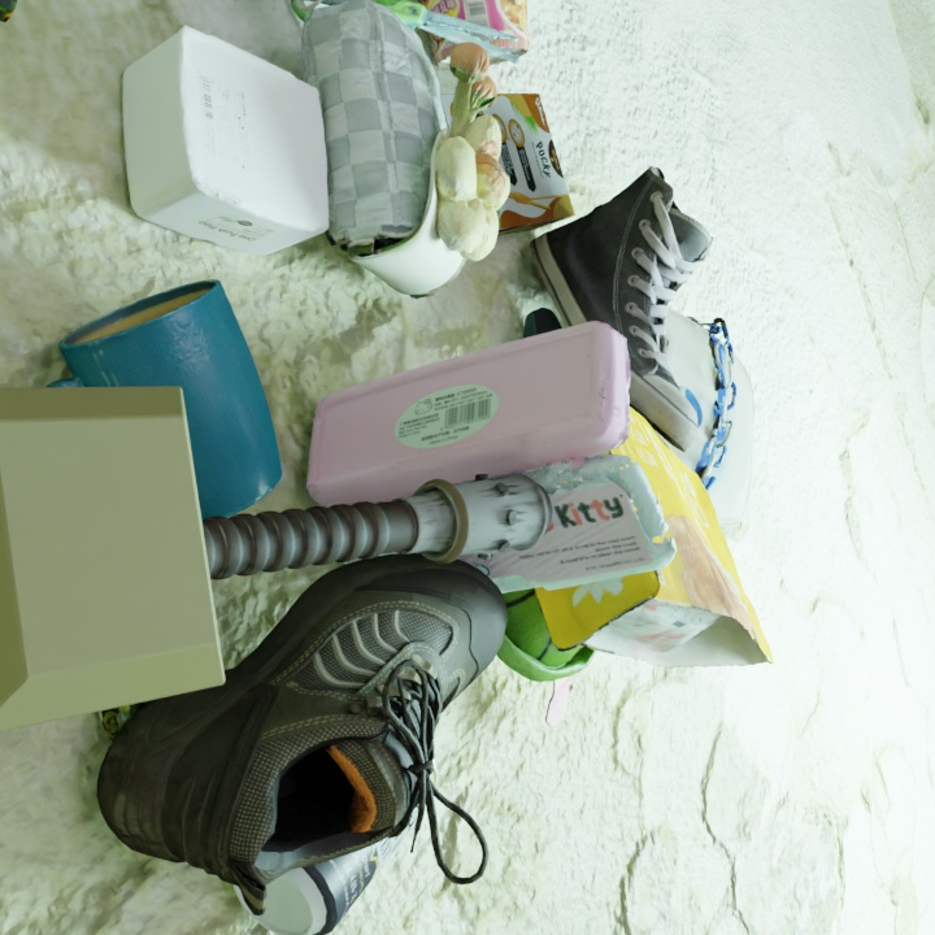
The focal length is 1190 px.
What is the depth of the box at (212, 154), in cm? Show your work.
Edge pixels: (221, 40), (223, 247)
Physical span ≈ 11.6 cm
Apparent span = √((223 - 221)² + (247 - 40)²) = 207 px
Depth = focal length × physical span / apparent span = 1190 × 11.6 / 207 = 66.7 cm
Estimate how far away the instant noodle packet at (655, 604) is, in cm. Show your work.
Edge pixels: (639, 412), (639, 660)
Physical span ≈ 16.3 cm
Apparent span = 660 - 412 = 248 px
Depth = focal length × physical span / apparent span = 1190 × 16.3 / 248 = 78.2 cm
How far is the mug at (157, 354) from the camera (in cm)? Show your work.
Edge pixels: (135, 301), (228, 516)
Physical span ≈ 11.3 cm
Apparent span = √((228 - 135)² + (516 - 301)²) = 234 px
Depth = focal length × physical span / apparent span = 1190 × 11.3 / 234 = 57.5 cm
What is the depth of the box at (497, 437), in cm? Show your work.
Edge pixels: (307, 490), (630, 409)
Physical span ≈ 18.5 cm
Apparent span = √((630 - 307)² + (490 - 409)²) = 333 px
Depth = focal length × physical span / apparent span = 1190 × 18.5 / 333 = 66.1 cm
